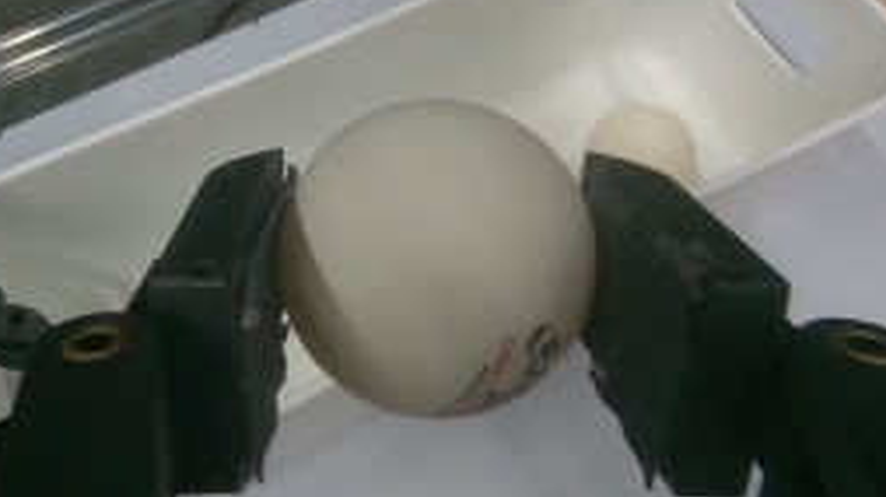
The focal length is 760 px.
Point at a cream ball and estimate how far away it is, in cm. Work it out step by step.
Pixel: (642, 134)
Edges: (601, 119), (695, 156)
Apparent size = √((695 - 601)² + (156 - 119)²) = 101 px
Real size ≈ 3.5 cm
Distance = focal length × real size / apparent size = 760 × 3.5 / 101 = 26.3 cm
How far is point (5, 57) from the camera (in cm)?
116.9
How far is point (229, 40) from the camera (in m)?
0.35
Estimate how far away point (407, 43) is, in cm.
24.9
